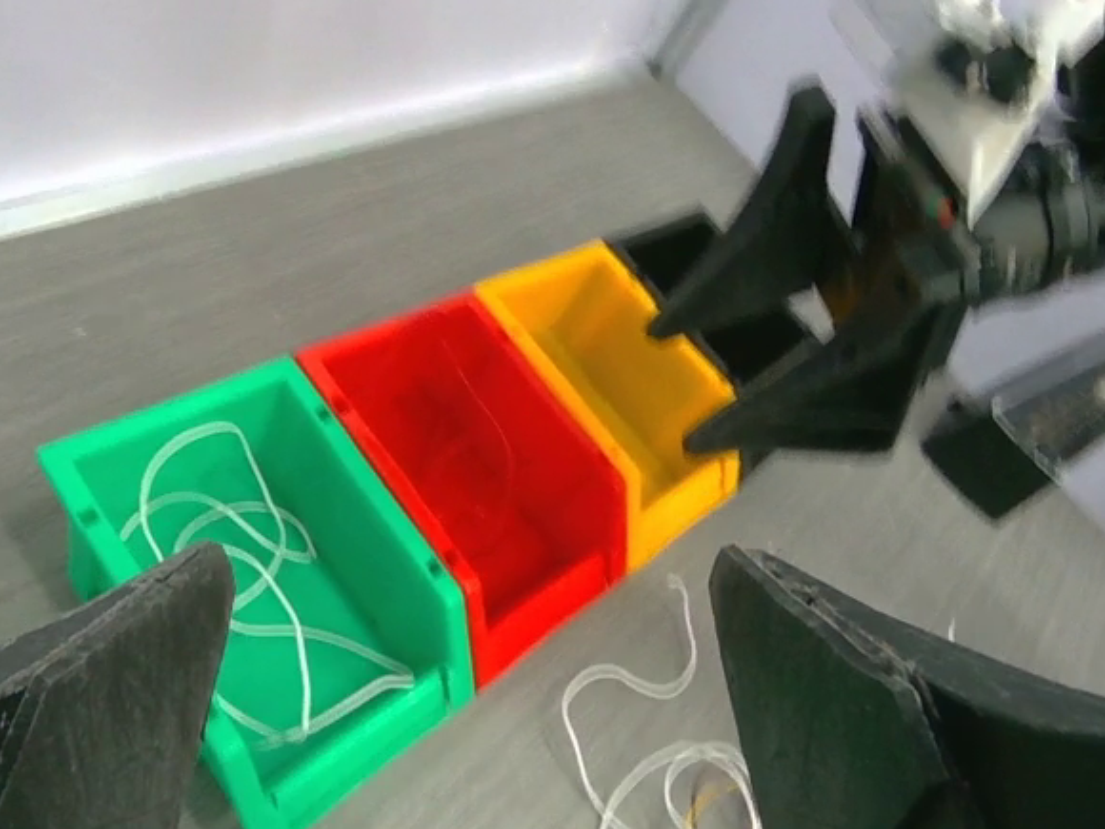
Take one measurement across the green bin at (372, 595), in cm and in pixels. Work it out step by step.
Actual size ≈ 18.3 cm
Opposite edges: (147, 410), (384, 763)
Size in the image = √((384 - 147)² + (763 - 410)²) = 425 px
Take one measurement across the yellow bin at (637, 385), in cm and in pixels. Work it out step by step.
Actual size ≈ 18.5 cm
Opposite edges: (556, 255), (701, 515)
Size in the image = √((701 - 556)² + (515 - 255)²) = 298 px
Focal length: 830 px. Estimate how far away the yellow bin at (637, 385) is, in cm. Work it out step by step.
Depth = focal length · actual size / size in the image = 830 · 18.5 / 298 = 51.5 cm
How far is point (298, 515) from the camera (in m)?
0.429
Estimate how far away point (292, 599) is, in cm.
41.1
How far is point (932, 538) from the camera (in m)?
0.658
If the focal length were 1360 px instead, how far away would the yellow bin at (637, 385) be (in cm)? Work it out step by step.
Depth = focal length · actual size / size in the image = 1360 · 18.5 / 298 = 84.4 cm
